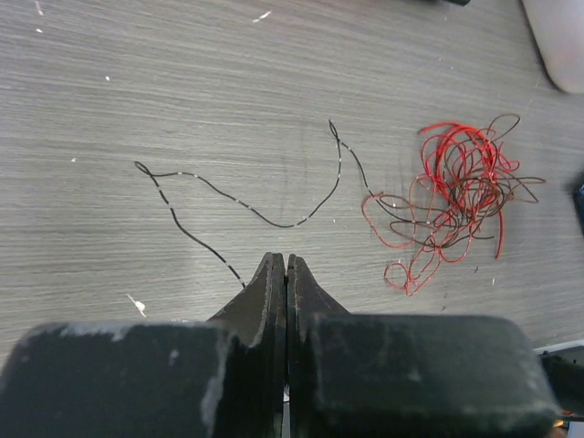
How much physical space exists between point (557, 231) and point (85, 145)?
0.61m

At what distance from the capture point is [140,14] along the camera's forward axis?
0.30 m

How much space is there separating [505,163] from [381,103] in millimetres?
215

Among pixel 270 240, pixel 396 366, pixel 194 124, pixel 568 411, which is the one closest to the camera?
pixel 396 366

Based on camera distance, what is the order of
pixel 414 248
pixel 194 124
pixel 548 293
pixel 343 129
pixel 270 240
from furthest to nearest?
pixel 548 293
pixel 414 248
pixel 343 129
pixel 270 240
pixel 194 124

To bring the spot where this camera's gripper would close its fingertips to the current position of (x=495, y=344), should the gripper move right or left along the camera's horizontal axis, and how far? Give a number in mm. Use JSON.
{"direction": "right", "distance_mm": 22}

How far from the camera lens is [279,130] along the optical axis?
0.35 meters

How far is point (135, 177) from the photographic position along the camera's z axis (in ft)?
0.96

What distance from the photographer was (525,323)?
0.48m

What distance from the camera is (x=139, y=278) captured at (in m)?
0.29

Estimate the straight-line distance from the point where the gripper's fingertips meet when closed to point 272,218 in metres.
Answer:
0.19

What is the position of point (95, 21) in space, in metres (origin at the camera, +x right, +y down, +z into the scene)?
(-0.160, -0.162, 0.287)

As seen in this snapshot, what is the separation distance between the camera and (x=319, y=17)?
0.37 m

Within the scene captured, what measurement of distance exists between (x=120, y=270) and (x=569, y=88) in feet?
2.12

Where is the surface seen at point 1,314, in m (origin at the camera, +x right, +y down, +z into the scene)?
(-0.208, 0.066, 0.252)

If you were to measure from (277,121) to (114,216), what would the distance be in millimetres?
170

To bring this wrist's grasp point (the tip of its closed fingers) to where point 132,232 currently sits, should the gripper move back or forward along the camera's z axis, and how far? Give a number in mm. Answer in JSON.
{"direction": "forward", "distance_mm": 141}

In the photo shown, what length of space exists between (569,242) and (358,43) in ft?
1.44

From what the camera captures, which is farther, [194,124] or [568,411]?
[568,411]

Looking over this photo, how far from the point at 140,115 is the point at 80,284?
14.4 centimetres

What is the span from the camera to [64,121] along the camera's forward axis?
0.27m

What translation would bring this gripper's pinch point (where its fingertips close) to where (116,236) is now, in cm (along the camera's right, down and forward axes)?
(-13.8, -0.6, 13.6)

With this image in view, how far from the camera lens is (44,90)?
27.0 cm

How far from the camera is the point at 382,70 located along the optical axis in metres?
0.41

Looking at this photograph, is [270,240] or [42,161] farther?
[270,240]

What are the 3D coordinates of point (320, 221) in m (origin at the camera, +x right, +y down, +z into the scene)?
(0.028, 0.000, 0.362)

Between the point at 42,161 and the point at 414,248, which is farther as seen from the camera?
the point at 414,248
